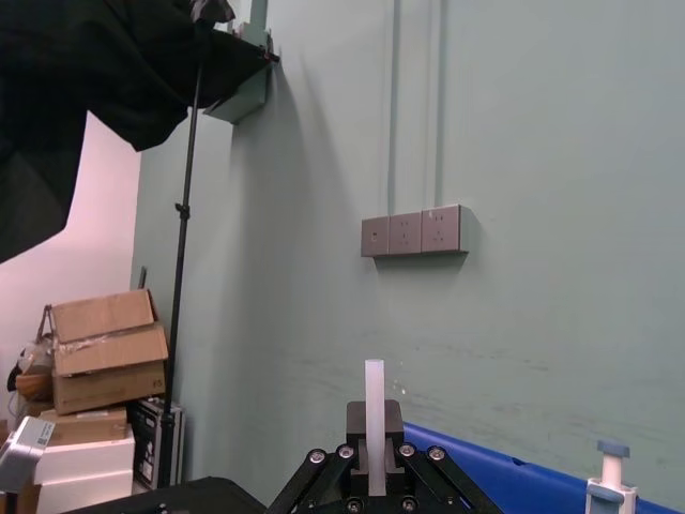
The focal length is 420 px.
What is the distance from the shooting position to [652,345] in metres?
0.577

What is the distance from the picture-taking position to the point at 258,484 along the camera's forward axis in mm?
1284

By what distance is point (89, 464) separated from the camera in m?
1.479

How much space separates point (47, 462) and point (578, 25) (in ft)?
6.283

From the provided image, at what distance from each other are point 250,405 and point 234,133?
98.6cm

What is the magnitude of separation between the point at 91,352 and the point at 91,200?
111.1cm

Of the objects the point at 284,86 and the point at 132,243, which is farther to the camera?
the point at 132,243

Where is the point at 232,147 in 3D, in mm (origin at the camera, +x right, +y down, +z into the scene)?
(-433, -443, 1599)

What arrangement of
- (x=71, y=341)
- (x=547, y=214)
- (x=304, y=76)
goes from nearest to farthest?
(x=547, y=214) → (x=304, y=76) → (x=71, y=341)

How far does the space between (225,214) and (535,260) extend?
1200mm

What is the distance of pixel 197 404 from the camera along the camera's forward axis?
5.425 feet

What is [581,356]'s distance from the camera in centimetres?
64.1

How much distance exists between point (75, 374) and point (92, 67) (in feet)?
3.676

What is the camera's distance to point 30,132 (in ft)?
3.675

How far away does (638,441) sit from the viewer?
0.578 meters

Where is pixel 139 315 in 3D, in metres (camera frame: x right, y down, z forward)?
(-0.859, 0.214, 1.739)

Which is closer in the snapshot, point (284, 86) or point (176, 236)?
point (284, 86)

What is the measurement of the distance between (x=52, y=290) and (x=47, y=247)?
0.231 meters

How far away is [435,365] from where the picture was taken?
0.838m

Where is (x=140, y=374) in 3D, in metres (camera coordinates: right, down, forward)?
(-0.844, 0.453, 1.717)

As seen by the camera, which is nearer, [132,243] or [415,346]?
[415,346]

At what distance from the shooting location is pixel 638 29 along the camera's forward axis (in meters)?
0.623

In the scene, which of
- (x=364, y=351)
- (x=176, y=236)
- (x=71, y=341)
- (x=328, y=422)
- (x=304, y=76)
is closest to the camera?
(x=364, y=351)
